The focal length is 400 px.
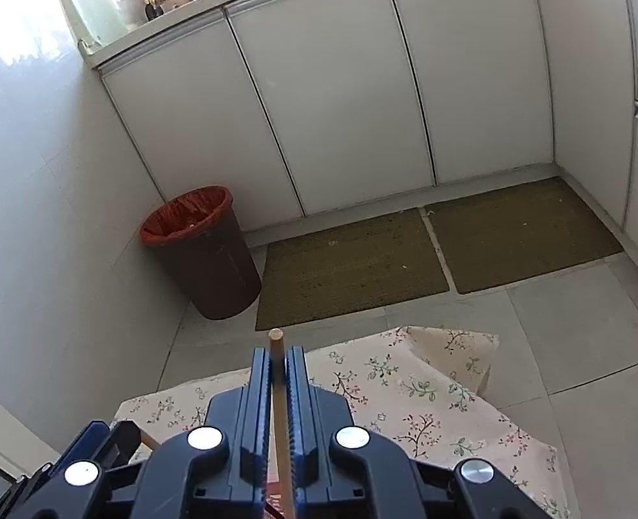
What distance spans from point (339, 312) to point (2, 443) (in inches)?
30.65

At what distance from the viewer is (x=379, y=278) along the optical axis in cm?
102.6

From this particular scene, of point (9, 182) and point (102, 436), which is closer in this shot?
point (102, 436)

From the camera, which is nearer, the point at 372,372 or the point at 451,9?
the point at 372,372

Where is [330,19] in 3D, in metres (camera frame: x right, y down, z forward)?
(0.042, -0.583, 0.846)

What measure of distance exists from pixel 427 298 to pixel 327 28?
69.5 cm

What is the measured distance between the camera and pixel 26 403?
527 millimetres

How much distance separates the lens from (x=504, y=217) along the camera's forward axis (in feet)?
3.465

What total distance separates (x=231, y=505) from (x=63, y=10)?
1200 mm

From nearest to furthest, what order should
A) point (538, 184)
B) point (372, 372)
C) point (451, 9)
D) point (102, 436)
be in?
point (102, 436), point (372, 372), point (451, 9), point (538, 184)

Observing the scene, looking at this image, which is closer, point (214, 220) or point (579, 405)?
point (579, 405)

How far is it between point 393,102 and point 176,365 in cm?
89.7

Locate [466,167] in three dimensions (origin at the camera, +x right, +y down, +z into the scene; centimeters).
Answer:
(43.5, -26.7, 109.1)

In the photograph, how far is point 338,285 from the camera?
1.050 meters

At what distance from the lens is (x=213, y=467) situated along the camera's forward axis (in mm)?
70

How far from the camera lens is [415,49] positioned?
0.887m

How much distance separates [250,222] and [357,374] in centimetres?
82.2

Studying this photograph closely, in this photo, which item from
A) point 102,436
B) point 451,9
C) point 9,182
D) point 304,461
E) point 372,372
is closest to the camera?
point 304,461

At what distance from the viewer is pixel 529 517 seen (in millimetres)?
53

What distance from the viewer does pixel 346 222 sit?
1241 mm

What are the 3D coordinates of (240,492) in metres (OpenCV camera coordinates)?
(-0.014, 0.044, 0.065)

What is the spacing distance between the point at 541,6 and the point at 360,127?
63.1 centimetres

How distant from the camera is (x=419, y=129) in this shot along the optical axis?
3.356ft
